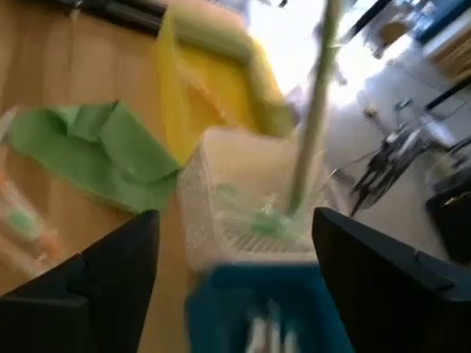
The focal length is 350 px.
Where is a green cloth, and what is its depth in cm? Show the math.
Location: (88, 140)
Edges: (36, 108), (173, 187)
Span in the image = √((173 - 36)² + (187 - 108)²) = 158 px
True span ≈ 17.7 cm
Depth = focal length · true span / span in the image = 350 · 17.7 / 158 = 39.2 cm
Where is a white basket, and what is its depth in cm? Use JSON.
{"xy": [244, 161], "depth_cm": 44.0}
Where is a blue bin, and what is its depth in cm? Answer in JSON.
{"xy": [239, 288], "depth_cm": 38.6}
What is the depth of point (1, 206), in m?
0.31
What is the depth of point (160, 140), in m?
0.45
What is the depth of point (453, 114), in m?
3.65
